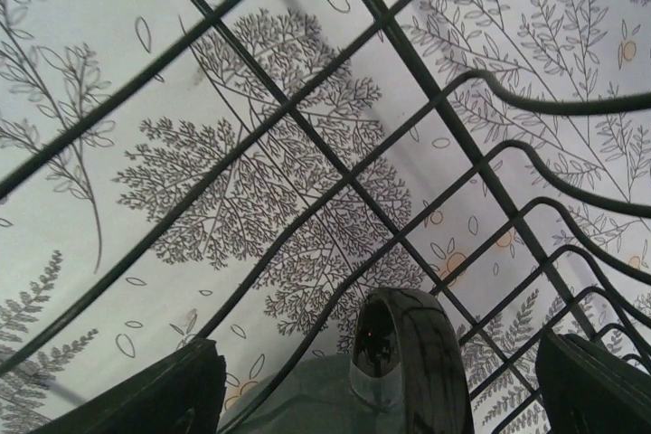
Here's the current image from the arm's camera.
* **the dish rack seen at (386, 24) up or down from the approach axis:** up
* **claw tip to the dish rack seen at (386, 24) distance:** 104 millimetres
